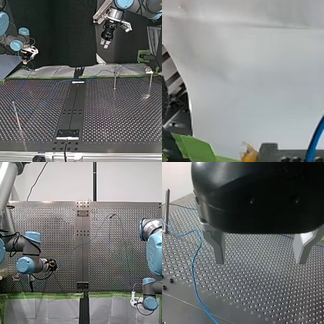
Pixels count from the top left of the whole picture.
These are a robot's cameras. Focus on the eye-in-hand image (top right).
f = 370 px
camera to pixel (294,27) distance pls
Roughly is fine.
~305 mm.
Which is farther out, pixel (309,64) or pixel (227,127)?
Pixel (227,127).
Which sits further from the lens, pixel (292,88) or pixel (201,52)?
Pixel (201,52).
Pixel (307,118) — depth? Roughly is fine.
~359 mm.
